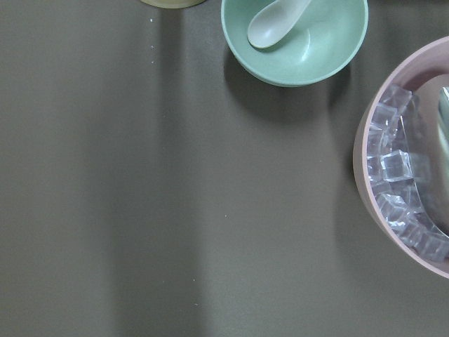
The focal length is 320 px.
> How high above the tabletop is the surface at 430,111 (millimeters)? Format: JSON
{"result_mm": 60}
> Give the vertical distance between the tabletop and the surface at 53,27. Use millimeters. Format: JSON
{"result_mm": 0}
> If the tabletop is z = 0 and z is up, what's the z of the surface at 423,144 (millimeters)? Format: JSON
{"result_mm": 59}
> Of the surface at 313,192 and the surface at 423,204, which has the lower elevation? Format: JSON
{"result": "surface at 313,192"}
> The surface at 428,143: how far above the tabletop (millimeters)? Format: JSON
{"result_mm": 62}
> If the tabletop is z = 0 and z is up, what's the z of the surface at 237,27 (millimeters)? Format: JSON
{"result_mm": 21}
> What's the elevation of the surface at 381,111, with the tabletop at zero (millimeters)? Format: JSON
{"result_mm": 59}
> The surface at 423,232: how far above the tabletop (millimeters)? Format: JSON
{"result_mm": 64}
